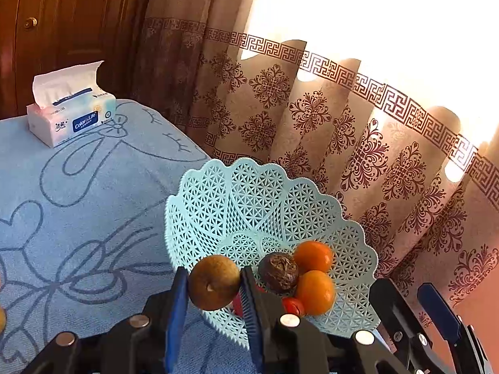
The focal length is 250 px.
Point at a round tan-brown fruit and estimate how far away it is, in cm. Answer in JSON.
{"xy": [214, 282], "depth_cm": 10.8}
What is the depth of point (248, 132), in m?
0.781
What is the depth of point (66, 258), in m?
0.188
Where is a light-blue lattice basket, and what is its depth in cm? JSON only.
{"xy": [257, 202], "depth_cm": 28.0}
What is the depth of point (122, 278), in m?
0.194
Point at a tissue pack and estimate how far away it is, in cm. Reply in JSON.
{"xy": [72, 113], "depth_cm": 29.3}
